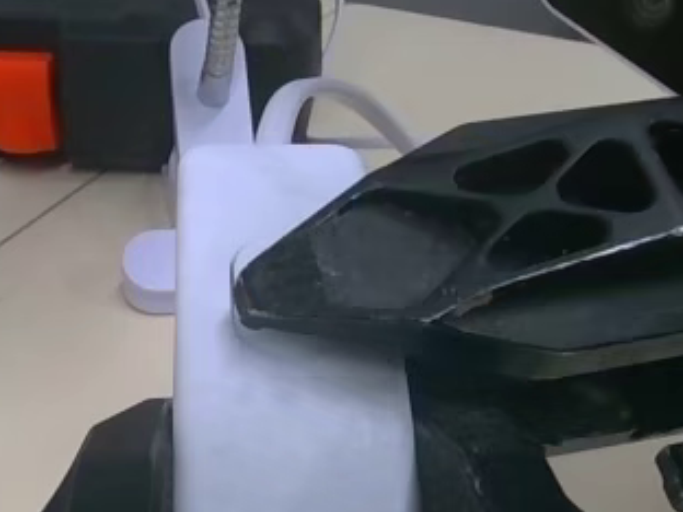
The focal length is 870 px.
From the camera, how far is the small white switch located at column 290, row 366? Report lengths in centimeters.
8.4

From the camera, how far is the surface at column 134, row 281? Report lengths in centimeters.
28.2

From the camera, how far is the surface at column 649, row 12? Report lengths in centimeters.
15.5

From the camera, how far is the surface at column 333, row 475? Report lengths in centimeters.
8.0

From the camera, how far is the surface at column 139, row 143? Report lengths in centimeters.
35.8

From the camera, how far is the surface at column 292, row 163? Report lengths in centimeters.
9.4

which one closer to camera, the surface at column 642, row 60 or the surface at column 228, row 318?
surface at column 228, row 318

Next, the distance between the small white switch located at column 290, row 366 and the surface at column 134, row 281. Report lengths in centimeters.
20.8

